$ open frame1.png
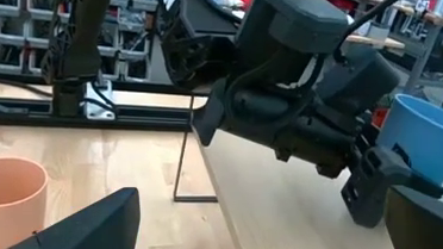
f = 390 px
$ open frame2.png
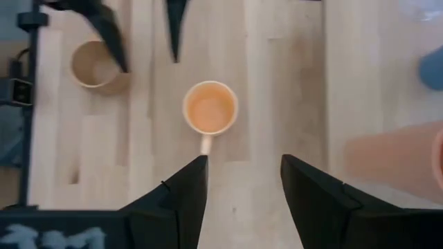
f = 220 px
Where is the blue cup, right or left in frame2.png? Right.
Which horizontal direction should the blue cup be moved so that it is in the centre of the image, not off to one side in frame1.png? Left.
